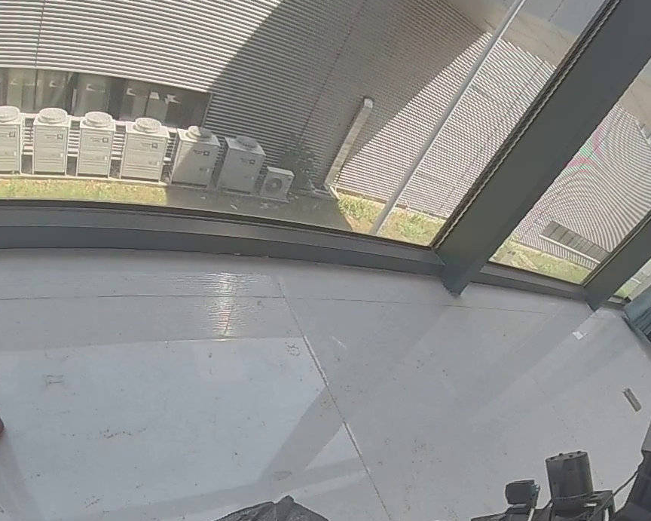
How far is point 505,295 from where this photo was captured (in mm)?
1492

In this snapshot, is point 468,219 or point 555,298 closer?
point 468,219

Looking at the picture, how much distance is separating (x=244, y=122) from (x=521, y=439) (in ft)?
3.194

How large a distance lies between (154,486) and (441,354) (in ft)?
2.500

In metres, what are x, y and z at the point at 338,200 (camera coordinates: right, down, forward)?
(0.034, -0.157, 1.041)

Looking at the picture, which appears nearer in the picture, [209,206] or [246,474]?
[246,474]

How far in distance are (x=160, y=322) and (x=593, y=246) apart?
2031 mm

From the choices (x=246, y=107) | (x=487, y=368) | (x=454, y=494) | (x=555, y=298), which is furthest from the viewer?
(x=555, y=298)

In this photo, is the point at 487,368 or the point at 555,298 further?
the point at 555,298

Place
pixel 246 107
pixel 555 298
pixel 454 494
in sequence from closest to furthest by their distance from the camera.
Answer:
pixel 454 494 < pixel 246 107 < pixel 555 298

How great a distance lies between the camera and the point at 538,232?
1529mm

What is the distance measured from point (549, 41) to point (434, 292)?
79.4 centimetres

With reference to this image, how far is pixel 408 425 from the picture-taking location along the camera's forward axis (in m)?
0.728

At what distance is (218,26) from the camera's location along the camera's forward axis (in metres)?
0.664

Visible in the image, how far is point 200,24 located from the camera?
647mm

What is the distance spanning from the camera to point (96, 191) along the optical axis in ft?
2.456

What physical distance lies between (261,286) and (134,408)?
0.405 meters

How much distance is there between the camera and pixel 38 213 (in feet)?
2.230

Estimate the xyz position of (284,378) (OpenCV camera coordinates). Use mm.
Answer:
(-76, 212, 691)

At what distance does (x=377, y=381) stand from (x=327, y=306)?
21.7 centimetres

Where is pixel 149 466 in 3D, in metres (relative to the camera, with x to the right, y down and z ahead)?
(-0.249, 0.272, 0.461)

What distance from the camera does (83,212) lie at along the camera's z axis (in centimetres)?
73.1
